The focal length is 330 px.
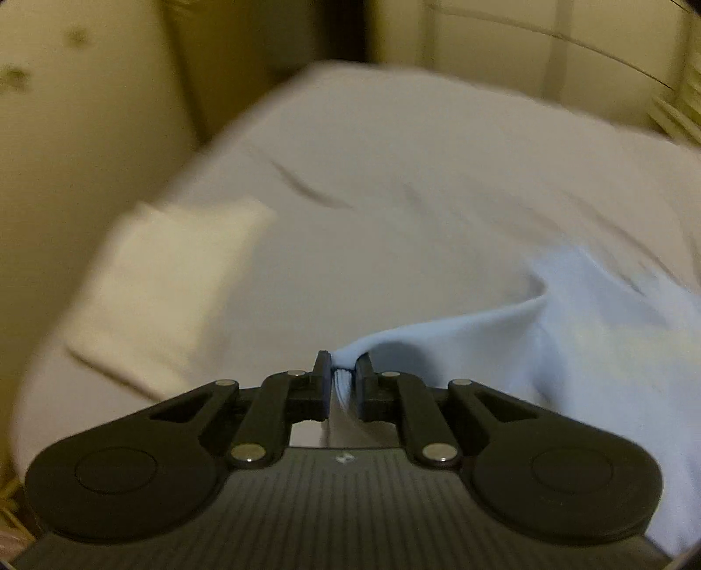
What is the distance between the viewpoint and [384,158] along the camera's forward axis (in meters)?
0.463

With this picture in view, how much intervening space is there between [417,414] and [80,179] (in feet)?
5.223

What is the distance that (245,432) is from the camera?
0.069 meters

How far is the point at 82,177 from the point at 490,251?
1545 millimetres

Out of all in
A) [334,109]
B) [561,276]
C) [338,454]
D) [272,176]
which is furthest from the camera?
[334,109]

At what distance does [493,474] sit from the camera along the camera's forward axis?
5.1 cm

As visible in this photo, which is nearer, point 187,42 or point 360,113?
point 360,113

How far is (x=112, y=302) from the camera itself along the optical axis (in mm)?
298

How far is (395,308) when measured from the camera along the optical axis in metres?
0.334

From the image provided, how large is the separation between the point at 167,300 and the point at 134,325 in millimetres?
50

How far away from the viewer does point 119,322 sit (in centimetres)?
29.6

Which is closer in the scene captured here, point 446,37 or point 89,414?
point 89,414

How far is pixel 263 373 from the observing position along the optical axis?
29.3cm

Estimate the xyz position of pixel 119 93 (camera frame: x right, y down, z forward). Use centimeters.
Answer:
(-103.8, -86.4, 104.1)

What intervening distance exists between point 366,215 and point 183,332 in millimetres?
255

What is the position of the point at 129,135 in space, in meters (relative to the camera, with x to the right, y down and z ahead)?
(-1.042, -0.703, 1.198)

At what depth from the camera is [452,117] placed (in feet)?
1.790

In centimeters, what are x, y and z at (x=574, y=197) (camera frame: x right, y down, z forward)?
(37.7, -14.2, 43.9)

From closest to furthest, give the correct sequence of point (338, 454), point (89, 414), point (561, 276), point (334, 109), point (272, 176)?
point (338, 454) < point (89, 414) < point (561, 276) < point (272, 176) < point (334, 109)

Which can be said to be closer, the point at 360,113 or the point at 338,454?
the point at 338,454

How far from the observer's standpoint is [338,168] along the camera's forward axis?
0.448 metres

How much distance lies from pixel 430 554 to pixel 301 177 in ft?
1.475

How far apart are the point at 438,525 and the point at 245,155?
1.711 feet
